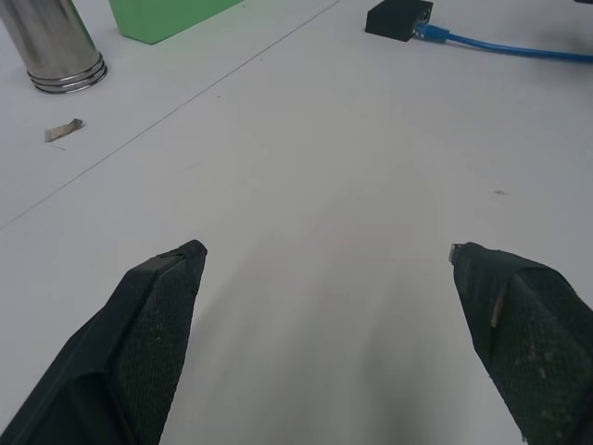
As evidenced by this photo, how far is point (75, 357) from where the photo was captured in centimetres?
5.8

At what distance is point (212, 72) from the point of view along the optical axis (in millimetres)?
320

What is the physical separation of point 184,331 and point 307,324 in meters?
0.08

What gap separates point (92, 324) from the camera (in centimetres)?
6.3

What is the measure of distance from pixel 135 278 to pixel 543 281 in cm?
8.1

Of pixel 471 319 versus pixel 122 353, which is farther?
pixel 471 319

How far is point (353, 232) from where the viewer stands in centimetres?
19.4

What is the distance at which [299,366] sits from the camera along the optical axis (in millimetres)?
146

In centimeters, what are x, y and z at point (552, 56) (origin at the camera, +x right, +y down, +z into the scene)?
(22.4, -14.7, 31.7)

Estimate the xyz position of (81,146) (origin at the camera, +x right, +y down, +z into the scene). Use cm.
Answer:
(-15.1, -5.4, 25.4)

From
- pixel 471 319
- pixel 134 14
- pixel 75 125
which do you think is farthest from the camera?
pixel 134 14

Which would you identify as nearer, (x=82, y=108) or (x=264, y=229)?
(x=264, y=229)

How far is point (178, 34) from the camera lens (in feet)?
1.24

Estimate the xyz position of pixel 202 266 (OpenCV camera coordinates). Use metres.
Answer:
(-0.027, 0.012, 0.104)

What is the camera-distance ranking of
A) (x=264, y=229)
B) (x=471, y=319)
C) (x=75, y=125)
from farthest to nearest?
(x=75, y=125), (x=264, y=229), (x=471, y=319)

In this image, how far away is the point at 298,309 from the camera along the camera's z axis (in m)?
0.16

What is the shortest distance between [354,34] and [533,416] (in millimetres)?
371

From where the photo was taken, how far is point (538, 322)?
65 mm

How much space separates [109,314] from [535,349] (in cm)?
7.7

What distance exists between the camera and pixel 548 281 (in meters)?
0.07

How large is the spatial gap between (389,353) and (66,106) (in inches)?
11.97

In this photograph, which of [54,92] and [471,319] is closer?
[471,319]
